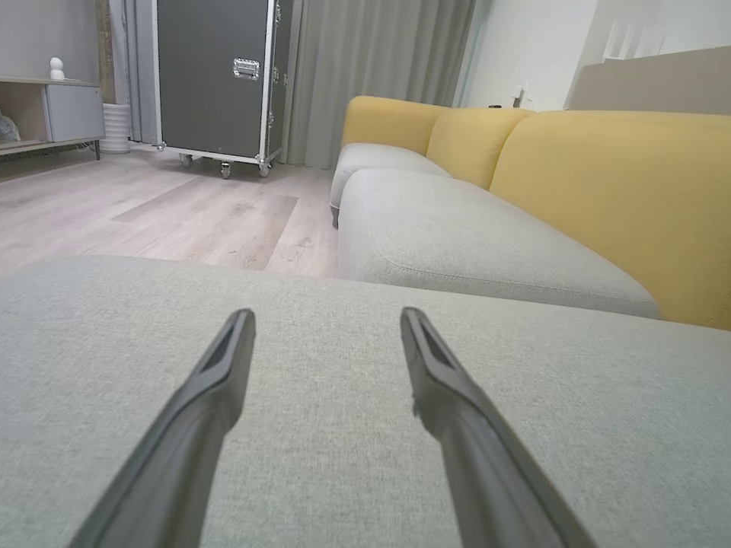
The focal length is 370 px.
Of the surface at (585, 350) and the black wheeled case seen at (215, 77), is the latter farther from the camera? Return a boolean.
True
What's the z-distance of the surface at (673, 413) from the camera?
29.5 centimetres
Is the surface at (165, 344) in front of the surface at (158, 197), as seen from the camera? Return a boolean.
True
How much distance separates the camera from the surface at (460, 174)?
197.5 centimetres
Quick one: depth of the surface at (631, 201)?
88.4 centimetres
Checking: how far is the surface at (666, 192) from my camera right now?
79.9 centimetres
